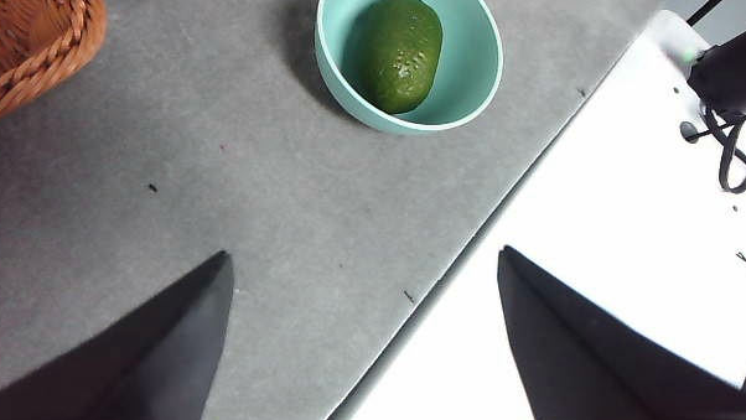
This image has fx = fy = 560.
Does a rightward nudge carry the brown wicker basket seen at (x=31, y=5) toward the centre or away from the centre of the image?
toward the centre
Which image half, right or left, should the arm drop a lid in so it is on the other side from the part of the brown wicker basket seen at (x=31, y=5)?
right
